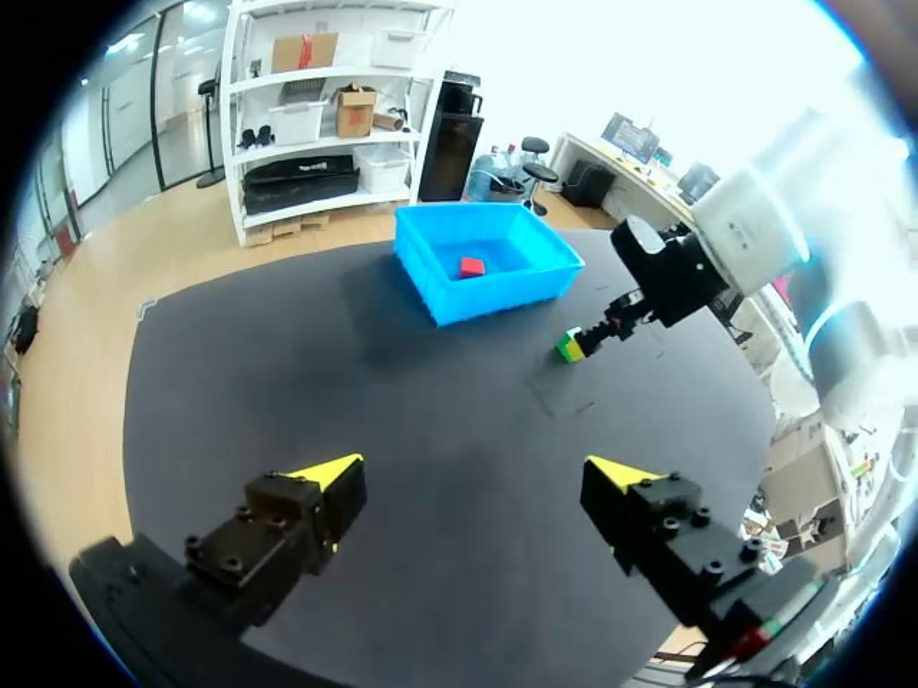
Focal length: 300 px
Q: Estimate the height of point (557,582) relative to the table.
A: 0.0 cm
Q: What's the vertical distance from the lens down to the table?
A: 26.8 cm
